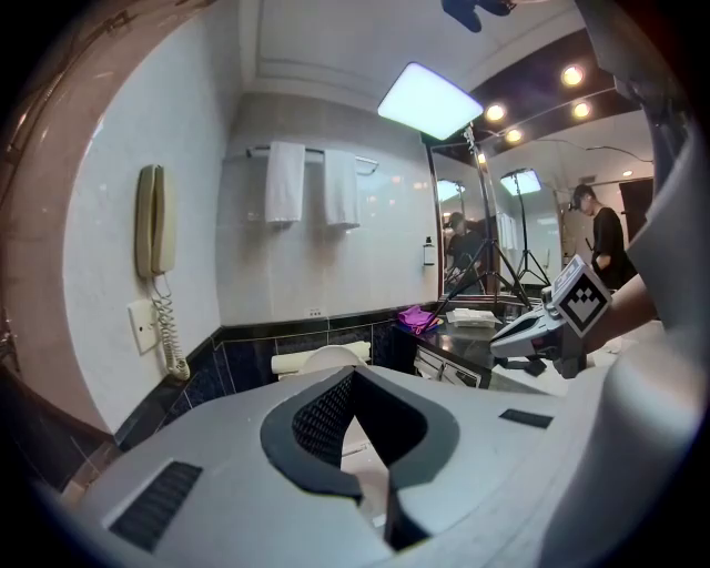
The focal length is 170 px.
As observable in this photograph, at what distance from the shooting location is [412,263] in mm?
898

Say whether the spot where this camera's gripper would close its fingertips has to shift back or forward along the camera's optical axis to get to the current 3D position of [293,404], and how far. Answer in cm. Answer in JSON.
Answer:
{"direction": "back", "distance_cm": 5.2}

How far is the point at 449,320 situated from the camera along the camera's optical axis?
799 mm

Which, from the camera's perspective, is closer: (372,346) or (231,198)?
(231,198)

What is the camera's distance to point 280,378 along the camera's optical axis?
0.57 m

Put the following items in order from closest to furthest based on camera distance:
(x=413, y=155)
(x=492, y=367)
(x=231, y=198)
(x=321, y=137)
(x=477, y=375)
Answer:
(x=492, y=367) < (x=477, y=375) < (x=231, y=198) < (x=321, y=137) < (x=413, y=155)

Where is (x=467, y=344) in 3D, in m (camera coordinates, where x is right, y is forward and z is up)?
(0.465, 0.571, -0.252)

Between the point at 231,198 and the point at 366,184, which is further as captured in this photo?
the point at 366,184

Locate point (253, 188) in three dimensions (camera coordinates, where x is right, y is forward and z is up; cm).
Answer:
(-40.9, 59.2, 39.3)

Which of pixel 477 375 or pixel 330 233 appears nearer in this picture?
pixel 477 375

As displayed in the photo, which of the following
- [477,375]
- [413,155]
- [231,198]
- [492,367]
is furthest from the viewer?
[413,155]

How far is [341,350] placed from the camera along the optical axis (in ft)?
1.88

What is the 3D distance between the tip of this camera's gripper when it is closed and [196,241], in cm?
61.3

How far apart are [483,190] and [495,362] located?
72.3 cm

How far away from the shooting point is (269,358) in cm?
65.4

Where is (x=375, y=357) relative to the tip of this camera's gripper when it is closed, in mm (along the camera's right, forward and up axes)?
(121, 737, -354)

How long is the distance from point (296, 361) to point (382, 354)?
0.46 metres

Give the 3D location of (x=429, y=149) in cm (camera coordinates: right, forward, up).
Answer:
(54.5, 92.5, 92.3)

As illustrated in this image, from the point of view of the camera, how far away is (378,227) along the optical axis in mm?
811

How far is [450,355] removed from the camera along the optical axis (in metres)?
0.53

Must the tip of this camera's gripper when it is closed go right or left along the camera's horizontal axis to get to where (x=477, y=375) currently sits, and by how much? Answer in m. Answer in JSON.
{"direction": "right", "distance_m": 0.402}

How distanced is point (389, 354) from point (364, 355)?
241 millimetres

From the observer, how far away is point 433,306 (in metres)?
0.98

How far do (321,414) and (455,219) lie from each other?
1331 millimetres

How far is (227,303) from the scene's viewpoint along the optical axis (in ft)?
1.92

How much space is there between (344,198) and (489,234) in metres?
0.66

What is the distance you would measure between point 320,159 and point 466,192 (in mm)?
1076
